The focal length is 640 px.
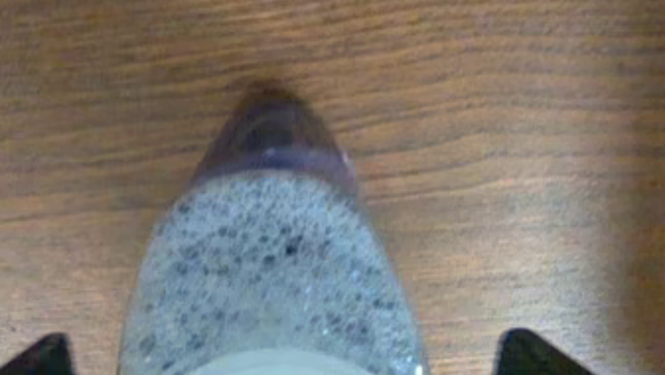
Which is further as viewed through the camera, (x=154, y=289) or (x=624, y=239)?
(x=624, y=239)

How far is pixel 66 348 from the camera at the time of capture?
92mm

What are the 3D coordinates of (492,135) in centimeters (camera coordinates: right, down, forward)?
(4.7, -1.6, 19.4)

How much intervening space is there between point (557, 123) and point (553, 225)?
31mm

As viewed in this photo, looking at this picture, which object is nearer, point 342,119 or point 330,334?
point 330,334

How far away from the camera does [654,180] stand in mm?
199

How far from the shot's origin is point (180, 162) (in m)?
0.192

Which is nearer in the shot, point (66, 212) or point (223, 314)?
point (223, 314)

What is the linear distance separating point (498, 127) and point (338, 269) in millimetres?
116

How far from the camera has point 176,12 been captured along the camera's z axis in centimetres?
18.2

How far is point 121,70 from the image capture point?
185 millimetres

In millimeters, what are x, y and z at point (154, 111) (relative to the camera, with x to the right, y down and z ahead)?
(-53, -23, 188)

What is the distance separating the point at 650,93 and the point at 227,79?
125mm

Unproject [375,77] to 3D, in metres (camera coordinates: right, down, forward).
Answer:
(0.013, -0.033, 0.189)

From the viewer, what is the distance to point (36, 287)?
0.650ft

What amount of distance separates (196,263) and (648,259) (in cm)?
16.4

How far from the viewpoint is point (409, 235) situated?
7.88 inches

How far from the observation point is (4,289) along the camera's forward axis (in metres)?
0.198

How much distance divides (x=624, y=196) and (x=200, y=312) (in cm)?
15.6

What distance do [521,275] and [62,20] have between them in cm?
15.9

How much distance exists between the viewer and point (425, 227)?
200 millimetres
